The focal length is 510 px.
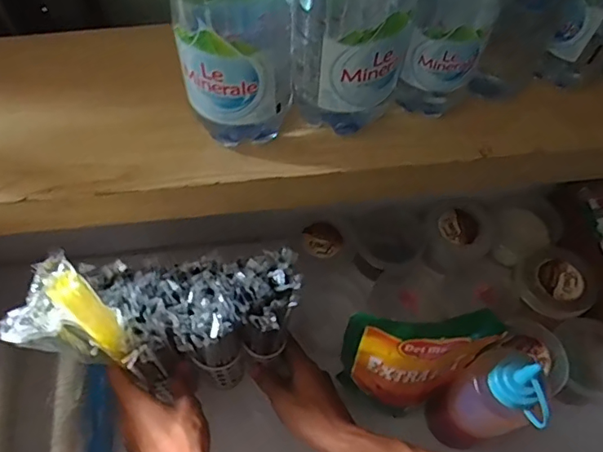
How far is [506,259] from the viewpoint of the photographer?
708mm

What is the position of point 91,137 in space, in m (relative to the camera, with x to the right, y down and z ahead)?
(-0.186, -0.078, 0.447)

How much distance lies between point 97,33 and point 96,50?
17mm

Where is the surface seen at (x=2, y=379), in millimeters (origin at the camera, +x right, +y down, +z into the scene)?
(-335, 172, 558)

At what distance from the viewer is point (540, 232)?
0.706 metres

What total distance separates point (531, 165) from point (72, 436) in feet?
1.691

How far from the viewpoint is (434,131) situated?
44.9 centimetres

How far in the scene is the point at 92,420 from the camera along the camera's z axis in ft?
1.747

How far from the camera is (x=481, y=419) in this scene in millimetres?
516

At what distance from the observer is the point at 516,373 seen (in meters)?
0.446

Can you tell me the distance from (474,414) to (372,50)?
367 mm

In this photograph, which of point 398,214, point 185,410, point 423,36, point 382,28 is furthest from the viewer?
point 398,214

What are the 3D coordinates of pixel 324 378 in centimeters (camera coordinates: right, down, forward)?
(2.3, 15.7, 53.1)

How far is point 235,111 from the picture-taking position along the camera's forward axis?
1.253 ft

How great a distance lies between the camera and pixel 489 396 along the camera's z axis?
1.511 ft

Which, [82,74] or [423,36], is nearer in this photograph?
[423,36]

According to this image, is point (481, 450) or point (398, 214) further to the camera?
point (398, 214)

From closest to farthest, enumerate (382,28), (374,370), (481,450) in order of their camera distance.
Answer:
(382,28)
(374,370)
(481,450)

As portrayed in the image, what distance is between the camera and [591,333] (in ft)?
2.095

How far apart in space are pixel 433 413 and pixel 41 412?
0.439m

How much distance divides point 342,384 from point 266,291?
0.239m

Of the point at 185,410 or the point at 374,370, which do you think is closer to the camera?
the point at 185,410

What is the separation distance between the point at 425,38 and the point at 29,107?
1.128 feet
